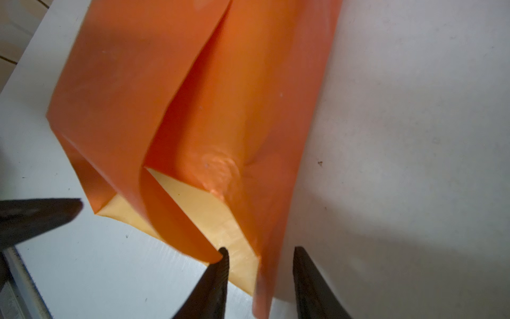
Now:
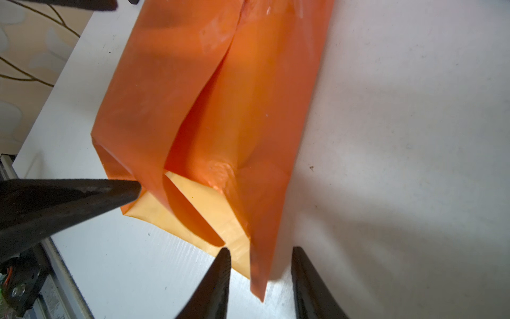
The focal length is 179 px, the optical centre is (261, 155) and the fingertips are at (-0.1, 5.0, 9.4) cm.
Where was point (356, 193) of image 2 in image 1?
[372, 193]
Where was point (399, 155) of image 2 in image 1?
[424, 151]
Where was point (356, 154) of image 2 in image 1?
[372, 148]
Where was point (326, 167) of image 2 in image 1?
[338, 163]
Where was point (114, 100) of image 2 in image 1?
[76, 71]
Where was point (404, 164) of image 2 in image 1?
[430, 162]
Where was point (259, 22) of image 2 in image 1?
out of view
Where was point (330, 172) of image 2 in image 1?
[342, 168]
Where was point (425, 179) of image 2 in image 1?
[455, 178]
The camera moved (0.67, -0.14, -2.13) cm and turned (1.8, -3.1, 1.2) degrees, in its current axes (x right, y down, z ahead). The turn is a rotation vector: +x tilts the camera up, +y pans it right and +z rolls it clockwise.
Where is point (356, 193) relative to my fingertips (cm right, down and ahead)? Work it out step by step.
In image 1: (372, 193)
Lens distortion: small
Without the rotation = (372, 193) rotated by (-1.8, 3.1, -1.2) degrees = (388, 198)
Parallax in x = 388 - 356 = 32 px
Pixels from centre = 388 - 261 = 127 px
Depth = (focal length · move right - pixels from centre · move ahead) / parallax = (179 · 0.67 - 127 · (-2.13)) / 32 = (119.93 - (-270.51)) / 32 = 390.44 / 32 = 12.2 cm
Right of the camera ≈ 6.5 cm
Down from the camera ≈ 2.4 cm
Offset = (right, down, depth) - fingertips = (6.5, 2.4, 12.2) - (-0.1, 5.0, 9.4) = (6.6, -2.6, 2.8) cm
Between the fingers? no
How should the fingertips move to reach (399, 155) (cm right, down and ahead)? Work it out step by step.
In image 1: (424, 151)
Lens distortion: small
Without the rotation = (424, 151) rotated by (-1.8, 3.1, -1.2) degrees = (442, 153)
Parallax in x = 442 - 399 = 43 px
Pixels from centre = 442 - 261 = 181 px
Depth = (focal length · move right - pixels from centre · move ahead) / parallax = (179 · 0.67 - 181 · (-2.13)) / 43 = (119.93 - (-385.53)) / 43 = 505.46 / 43 = 11.8 cm
Right of the camera = (x - centre x) · depth / focal length = (399 - 261) · 11.8 / 179 = 9.1 cm
Down from the camera = (y - centre y) · depth / focal length = (155 - 155) · 11.8 / 179 = 0.0 cm
Offset = (right, down, depth) - fingertips = (9.1, 0.0, 11.8) - (-0.1, 5.0, 9.4) = (9.2, -5.0, 2.4) cm
Between the fingers? no
